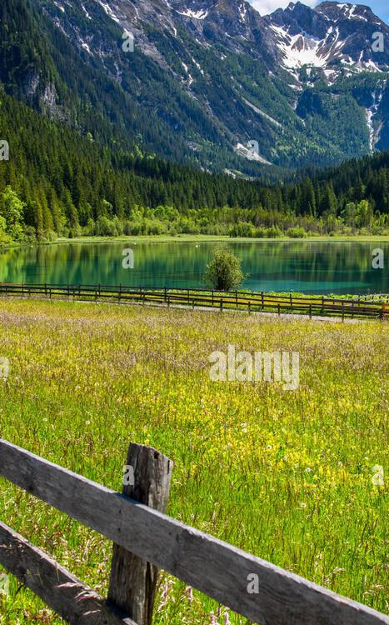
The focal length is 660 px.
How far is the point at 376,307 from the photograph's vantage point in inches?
1847

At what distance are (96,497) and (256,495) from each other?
504 cm

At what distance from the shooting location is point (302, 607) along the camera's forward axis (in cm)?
214

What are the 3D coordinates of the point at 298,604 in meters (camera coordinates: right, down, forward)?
(0.36, 1.00, 2.16)

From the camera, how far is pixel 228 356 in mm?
20782

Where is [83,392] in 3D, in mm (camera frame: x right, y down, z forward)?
(-2247, 1642, 13700)

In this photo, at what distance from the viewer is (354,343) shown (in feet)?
80.9

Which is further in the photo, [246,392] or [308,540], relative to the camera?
[246,392]

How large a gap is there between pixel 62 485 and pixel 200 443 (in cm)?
679

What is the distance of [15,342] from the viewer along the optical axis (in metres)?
22.0

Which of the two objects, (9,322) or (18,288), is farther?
(18,288)

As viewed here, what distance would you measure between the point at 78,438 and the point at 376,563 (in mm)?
5466

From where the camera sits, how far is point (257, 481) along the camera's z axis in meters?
8.35

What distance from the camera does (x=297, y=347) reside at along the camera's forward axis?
23.7 metres

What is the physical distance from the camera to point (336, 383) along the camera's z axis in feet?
51.5

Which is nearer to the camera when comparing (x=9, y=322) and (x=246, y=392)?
(x=246, y=392)

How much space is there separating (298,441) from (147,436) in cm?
243

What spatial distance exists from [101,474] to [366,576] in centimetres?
399

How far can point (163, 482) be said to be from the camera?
2896 mm

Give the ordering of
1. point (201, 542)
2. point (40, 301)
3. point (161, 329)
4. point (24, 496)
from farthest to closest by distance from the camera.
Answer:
point (40, 301) > point (161, 329) > point (24, 496) > point (201, 542)

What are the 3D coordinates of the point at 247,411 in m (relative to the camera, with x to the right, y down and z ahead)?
(1.02, 1.89, 12.58)

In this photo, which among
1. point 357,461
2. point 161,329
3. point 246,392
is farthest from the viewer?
point 161,329

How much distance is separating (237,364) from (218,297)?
34.3 m
